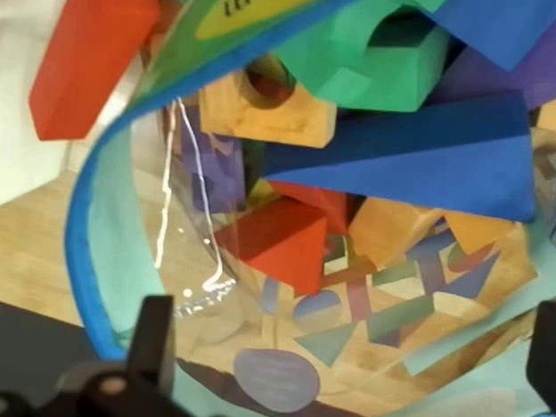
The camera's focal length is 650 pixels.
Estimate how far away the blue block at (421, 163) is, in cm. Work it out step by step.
True size: about 14.7 cm
Opposite edges: (264, 176), (531, 155)
Size in the image = sqrt((531 - 264)^2 + (176 - 155)^2) = 268 px
Distance from the camera = focal length * true size / size in the image = 650 * 14.7 / 268 = 35.7 cm
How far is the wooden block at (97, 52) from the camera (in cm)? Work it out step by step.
True size: about 4.8 cm
Opposite edges: (54, 33), (127, 66)
Size in the image = sqrt((127 - 54)^2 + (66 - 33)^2) = 80 px
Distance from the camera = focal length * true size / size in the image = 650 * 4.8 / 80 = 39.0 cm
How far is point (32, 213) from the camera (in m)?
0.565
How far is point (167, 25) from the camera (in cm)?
37.8
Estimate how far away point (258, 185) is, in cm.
43.6
